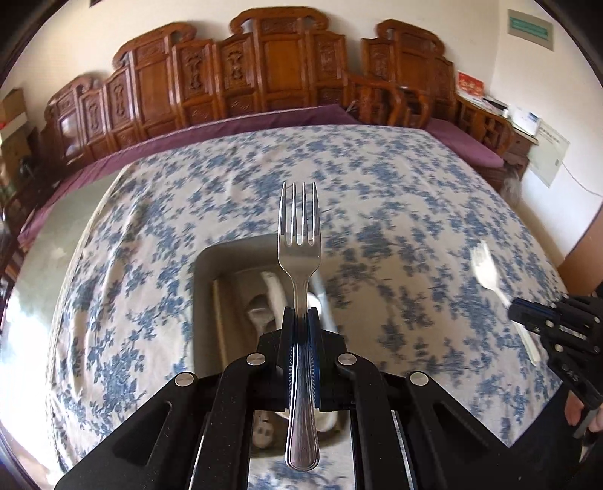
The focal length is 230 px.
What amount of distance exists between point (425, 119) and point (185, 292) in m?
0.93

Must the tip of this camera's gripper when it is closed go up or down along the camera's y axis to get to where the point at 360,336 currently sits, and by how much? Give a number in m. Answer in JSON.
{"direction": "down", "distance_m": 0.049}

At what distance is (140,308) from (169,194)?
0.822 feet

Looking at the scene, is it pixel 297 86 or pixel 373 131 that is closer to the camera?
pixel 373 131

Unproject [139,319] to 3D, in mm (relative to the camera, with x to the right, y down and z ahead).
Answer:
(-206, 81, 235)

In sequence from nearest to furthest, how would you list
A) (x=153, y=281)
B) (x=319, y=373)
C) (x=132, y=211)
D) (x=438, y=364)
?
(x=319, y=373) → (x=438, y=364) → (x=153, y=281) → (x=132, y=211)

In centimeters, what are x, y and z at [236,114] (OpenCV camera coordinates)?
(-34.2, -75.0, 102.4)

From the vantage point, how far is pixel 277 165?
0.44 meters

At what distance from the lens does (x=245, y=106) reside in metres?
1.00

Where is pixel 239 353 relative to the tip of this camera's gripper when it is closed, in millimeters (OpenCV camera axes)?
(-63, 64, 87)

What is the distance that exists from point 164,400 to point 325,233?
29.0cm

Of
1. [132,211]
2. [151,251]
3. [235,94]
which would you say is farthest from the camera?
[235,94]

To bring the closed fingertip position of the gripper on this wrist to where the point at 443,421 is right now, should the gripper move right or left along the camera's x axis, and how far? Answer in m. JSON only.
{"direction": "right", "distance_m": 0.044}

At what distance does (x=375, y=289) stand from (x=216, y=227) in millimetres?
241

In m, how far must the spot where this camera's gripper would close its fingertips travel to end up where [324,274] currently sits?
0.15

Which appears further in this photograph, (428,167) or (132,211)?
(428,167)

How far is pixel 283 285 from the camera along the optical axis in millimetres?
265

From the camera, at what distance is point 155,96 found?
83.9 centimetres

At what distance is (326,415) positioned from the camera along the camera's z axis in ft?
0.55

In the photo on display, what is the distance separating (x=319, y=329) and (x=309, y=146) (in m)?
0.50

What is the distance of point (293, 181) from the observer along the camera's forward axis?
1.328 ft

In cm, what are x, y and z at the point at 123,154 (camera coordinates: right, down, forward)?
(-95.9, -54.9, 88.1)

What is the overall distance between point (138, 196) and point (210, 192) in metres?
0.19

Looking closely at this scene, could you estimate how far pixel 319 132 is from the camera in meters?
0.56

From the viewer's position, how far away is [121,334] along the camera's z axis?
0.22 metres

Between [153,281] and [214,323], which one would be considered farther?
[153,281]

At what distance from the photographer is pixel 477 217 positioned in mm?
354
